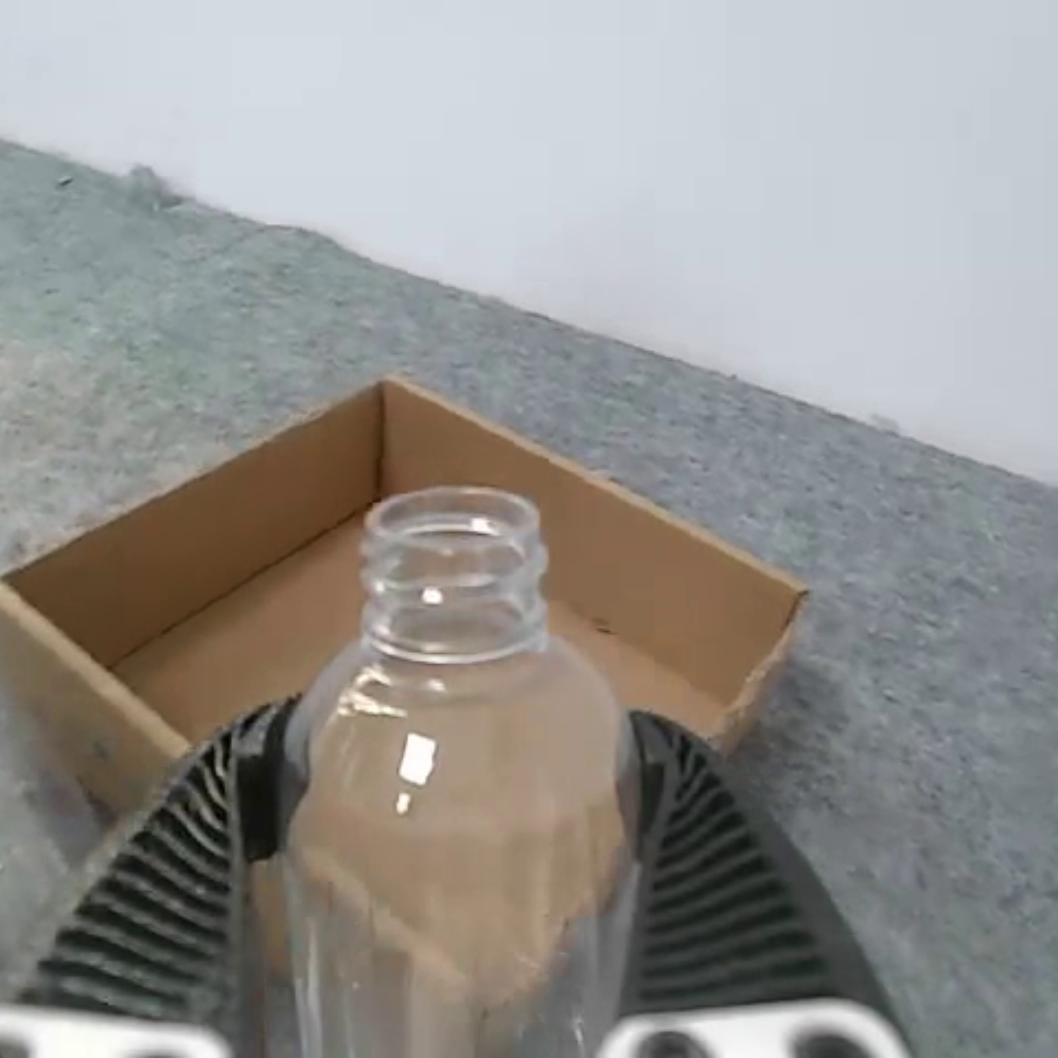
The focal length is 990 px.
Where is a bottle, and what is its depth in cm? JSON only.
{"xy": [461, 783], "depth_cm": 10.7}
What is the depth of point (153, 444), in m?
0.436
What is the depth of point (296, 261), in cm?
56.5
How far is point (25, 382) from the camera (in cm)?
46.1
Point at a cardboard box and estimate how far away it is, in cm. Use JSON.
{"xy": [201, 607], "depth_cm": 34.7}
